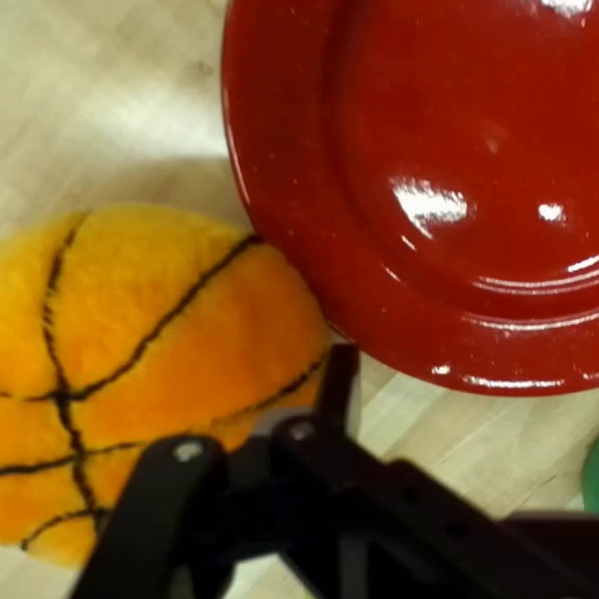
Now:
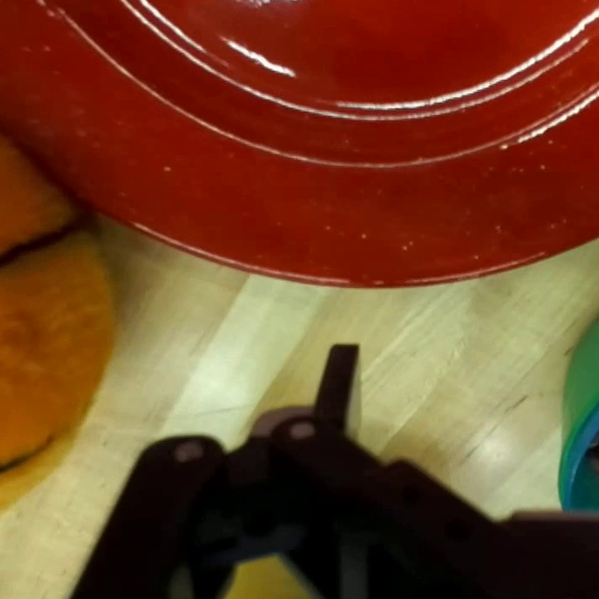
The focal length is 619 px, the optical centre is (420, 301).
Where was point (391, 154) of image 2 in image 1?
[514, 314]
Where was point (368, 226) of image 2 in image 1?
[496, 357]
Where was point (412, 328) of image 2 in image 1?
[490, 423]
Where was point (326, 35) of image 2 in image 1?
[486, 240]
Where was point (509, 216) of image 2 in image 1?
[580, 360]
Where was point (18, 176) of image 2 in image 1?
[318, 313]
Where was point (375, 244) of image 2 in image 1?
[499, 369]
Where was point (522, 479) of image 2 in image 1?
hidden
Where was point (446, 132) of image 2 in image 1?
[547, 305]
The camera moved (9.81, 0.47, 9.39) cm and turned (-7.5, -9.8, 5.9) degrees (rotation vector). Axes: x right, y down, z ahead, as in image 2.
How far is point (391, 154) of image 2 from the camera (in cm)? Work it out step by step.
Same point in image 1: (514, 314)
Lens distortion: small
Without the rotation = (514, 314) rotated by (7.5, 9.8, -5.9) degrees = (624, 216)
Disparity in x = 624 - 391 = 233 px
Pixels from centre = 624 - 420 = 204 px
Depth = (focal length · move right - pixels from centre · move ahead) / disparity = (619 · 9.81 - 204 · 9.39) / 233 = (6072.39 - 1915.56) / 233 = 4156.83 / 233 = 17.8 cm
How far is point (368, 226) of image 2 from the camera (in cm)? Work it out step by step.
Same point in image 1: (496, 357)
Lens distortion: small
Without the rotation = (496, 357) rotated by (7.5, 9.8, -5.9) degrees = (608, 262)
Disparity in x = 608 - 368 = 240 px
Pixels from centre = 608 - 420 = 188 px
Depth = (focal length · move right - pixels from centre · move ahead) / disparity = (619 · 9.81 - 188 · 9.39) / 240 = (6072.39 - 1765.32) / 240 = 4307.07 / 240 = 17.9 cm
